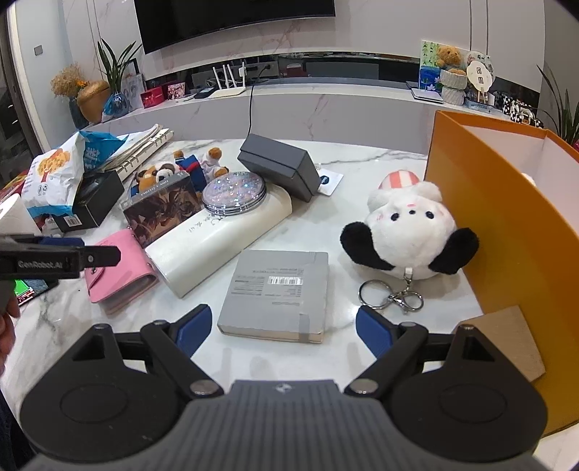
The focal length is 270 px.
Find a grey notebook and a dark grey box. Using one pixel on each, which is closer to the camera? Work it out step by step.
Grey notebook: at (279, 290), depth ≈ 22.1 cm
Dark grey box: at (282, 165), depth ≈ 26.2 cm
Compare the depths: 22.1 < 26.2
Closer to the camera: grey notebook
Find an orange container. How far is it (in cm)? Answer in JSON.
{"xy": [507, 232], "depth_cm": 15.2}
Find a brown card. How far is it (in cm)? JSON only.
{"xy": [507, 341], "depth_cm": 12.1}
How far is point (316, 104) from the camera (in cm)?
115.9
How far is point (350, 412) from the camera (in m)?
0.05
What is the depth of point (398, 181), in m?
0.23
